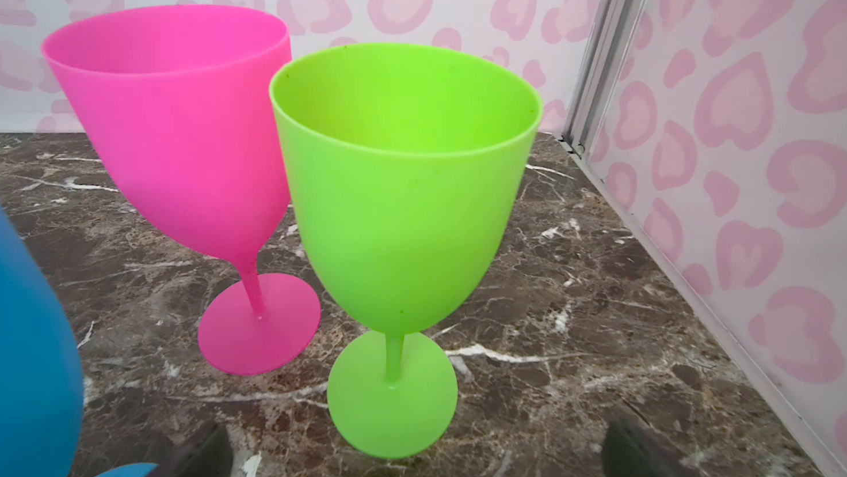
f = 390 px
The remaining forward travel before the fingers are even with the pink cup is 0.064m.
With the gripper as reference, the pink cup sits to the left.
The straight-line distance between the gripper tips and the stem @ 393,356 is 0.105m.
The up/down move of the end effector in its own frame that lines it up with the pink cup is 0.072m up.
